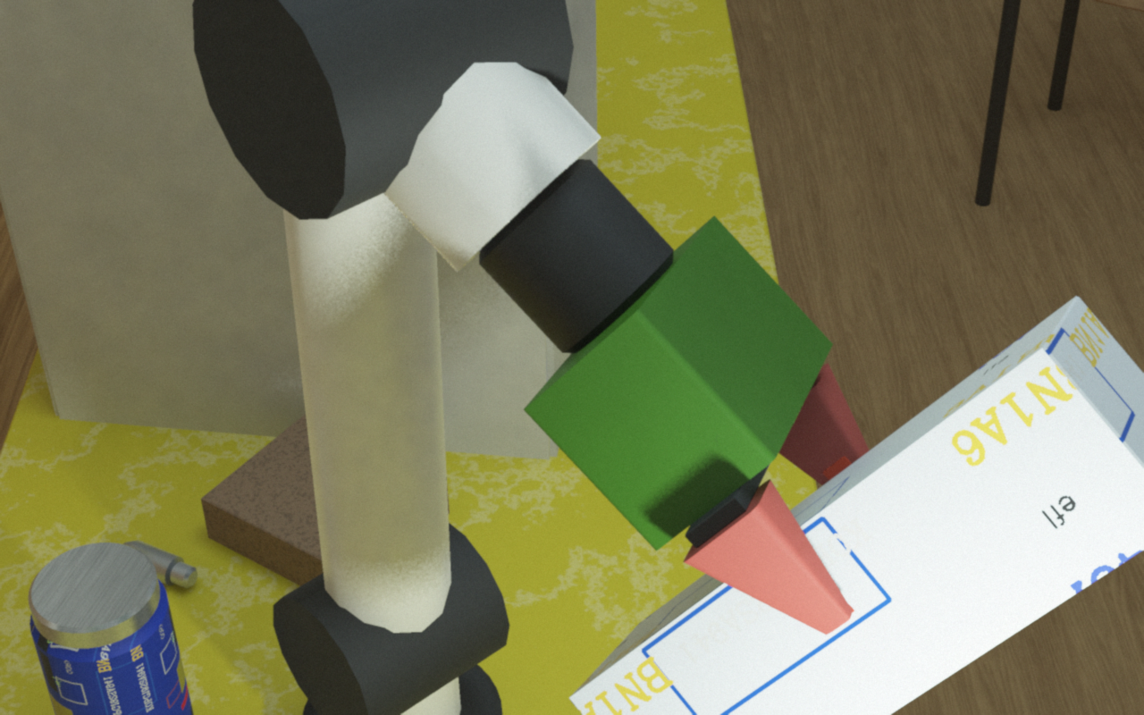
How much larger is the depth of the spot at pixel [66, 604] than that of the spot at pixel [797, 646], in centimetres?
approx. 31.7 centimetres
Compute the depth of the jar at [106, 635] in camera coordinates. (Unit: centimetres)
approx. 89.0 centimetres
With the spot at pixel [984, 618] as zero, what's the depth of the spot at pixel [512, 580], in centimetres?
approx. 55.7 centimetres
How far are the jar at [106, 635] and the spot at pixel [277, 206] from each other, in centimetres?
approx. 31.8 centimetres
At what distance from the camera does the spot at pixel [534, 439] appear, in centimetres?
approx. 119.0 centimetres
How far from the camera would you say the spot at pixel [944, 383] is, in centimetres?
approx. 274.9 centimetres
Not the pixel distance, the real one: how far is the spot at pixel [797, 646] from the spot at pixel [984, 618], in centimetres?
approx. 6.3 centimetres
Please determine how far apart the spot at pixel [66, 604] and the spot at pixel [944, 383] are. (Unit: centimetres)
approx. 202.9 centimetres
